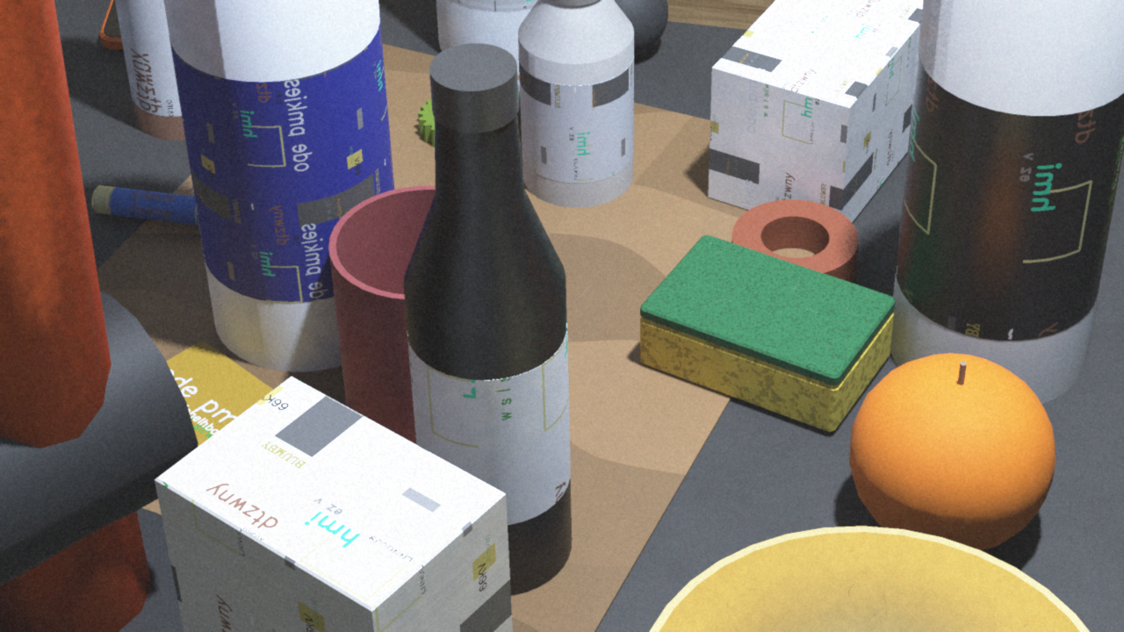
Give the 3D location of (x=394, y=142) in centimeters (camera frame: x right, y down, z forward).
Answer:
(-8.6, -8.9, 110.6)

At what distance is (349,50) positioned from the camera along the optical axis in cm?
87.9

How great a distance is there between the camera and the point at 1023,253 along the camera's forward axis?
88.7 centimetres

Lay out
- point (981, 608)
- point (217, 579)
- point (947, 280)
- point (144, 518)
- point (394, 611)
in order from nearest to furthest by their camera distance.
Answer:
point (394, 611), point (217, 579), point (981, 608), point (144, 518), point (947, 280)

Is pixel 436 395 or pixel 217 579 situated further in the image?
pixel 436 395

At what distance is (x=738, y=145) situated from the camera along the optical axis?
1.035 m

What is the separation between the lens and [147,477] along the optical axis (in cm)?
76.3

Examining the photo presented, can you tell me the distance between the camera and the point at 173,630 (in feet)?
2.642

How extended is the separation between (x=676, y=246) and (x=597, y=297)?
0.177 ft

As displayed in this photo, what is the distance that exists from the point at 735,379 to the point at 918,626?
16.9 centimetres

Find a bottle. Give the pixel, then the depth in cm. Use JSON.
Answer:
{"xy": [492, 315], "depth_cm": 77.1}

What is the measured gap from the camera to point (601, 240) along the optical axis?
1040 millimetres

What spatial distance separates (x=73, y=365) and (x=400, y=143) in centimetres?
40.7

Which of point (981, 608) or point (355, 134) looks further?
point (355, 134)

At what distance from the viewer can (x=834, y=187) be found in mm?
1019

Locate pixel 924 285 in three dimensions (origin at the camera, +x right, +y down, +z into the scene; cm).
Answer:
(15.5, -1.3, 92.2)

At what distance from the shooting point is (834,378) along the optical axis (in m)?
0.910

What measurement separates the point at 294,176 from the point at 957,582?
31.9 cm
